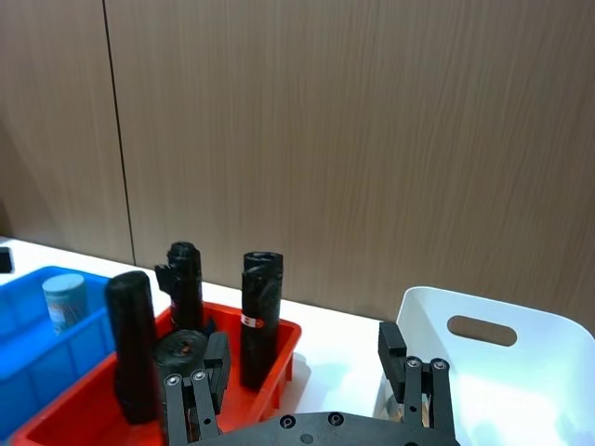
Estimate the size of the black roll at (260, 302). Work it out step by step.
Physical size ≈ 16.4 cm
Opposite edges: (255, 388), (264, 251)
Apparent size = √((264 − 255)² + (388 − 251)²) = 137 px
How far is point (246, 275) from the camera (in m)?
0.402
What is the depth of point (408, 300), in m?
0.457
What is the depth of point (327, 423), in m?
0.112
